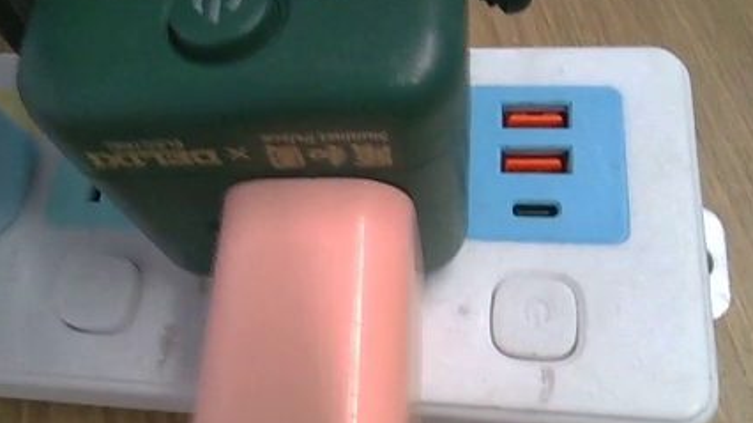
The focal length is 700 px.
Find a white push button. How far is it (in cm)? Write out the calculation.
Pixel: (532, 305)
Edges: (492, 317), (577, 317)
Size in the image = 577 - 492 = 85 px
Real size ≈ 1.5 cm
Depth = focal length * real size / size in the image = 700 * 1.5 / 85 = 12.4 cm
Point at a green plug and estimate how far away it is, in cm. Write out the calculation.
Pixel: (250, 16)
Edges: (23, 46), (465, 46)
Size in the image = 465 - 23 = 442 px
Real size ≈ 5.4 cm
Depth = focal length * real size / size in the image = 700 * 5.4 / 442 = 8.6 cm
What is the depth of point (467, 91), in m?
0.086
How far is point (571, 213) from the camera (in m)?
0.128
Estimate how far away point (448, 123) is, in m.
0.084
